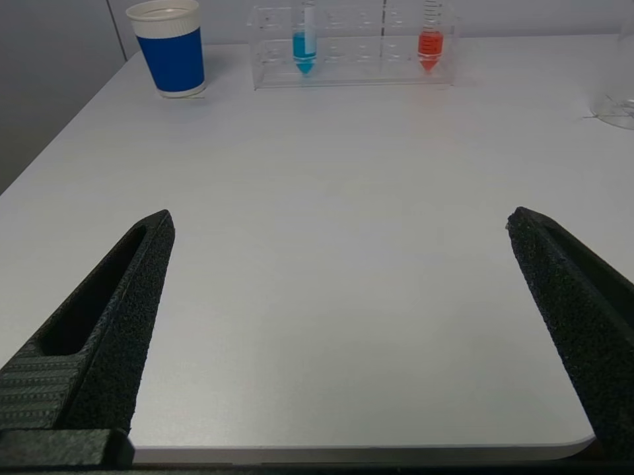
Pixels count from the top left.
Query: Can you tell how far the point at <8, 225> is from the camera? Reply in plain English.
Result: Along the camera's viewing axis, the point at <8, 225> is 33.3 centimetres out.
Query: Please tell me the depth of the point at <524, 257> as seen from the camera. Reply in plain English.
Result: The z-distance from the camera to the point at <524, 257> is 11.2 centimetres.
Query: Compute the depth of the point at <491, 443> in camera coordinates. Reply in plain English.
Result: From where the picture was taken, the point at <491, 443> is about 20.2 centimetres away.
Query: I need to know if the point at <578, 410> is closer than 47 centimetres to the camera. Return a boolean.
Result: True
